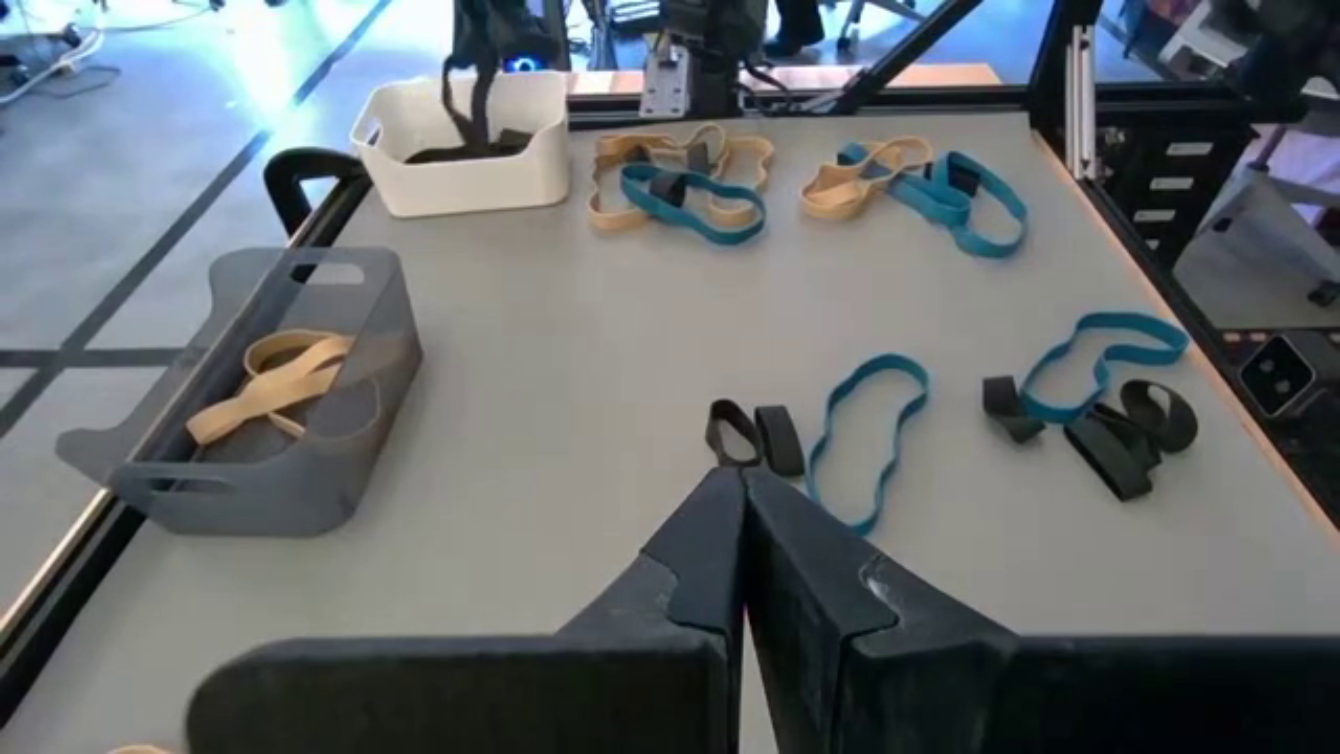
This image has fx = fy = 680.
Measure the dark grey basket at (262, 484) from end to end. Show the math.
True size ~ 21.1 cm
Edges: (162, 525), (396, 262)
Apparent size = sqrt((396 - 162)**2 + (525 - 262)**2) = 352 px
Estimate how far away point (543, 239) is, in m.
0.618
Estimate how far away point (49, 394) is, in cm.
171.5
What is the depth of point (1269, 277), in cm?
159.8
